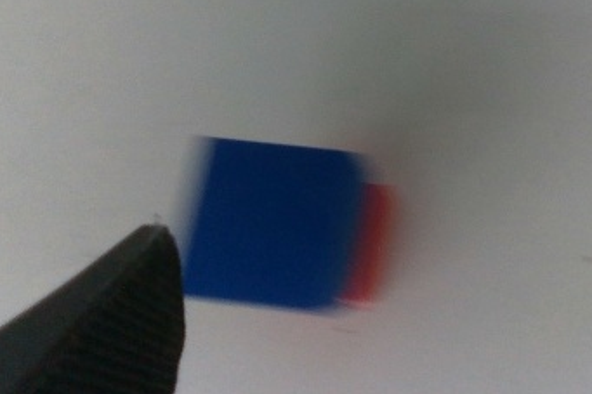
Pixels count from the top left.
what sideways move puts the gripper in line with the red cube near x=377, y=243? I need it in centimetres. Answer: My estimate is 0.7cm to the left.
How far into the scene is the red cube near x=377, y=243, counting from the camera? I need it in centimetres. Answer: The camera is 37.9cm from the red cube near x=377, y=243.
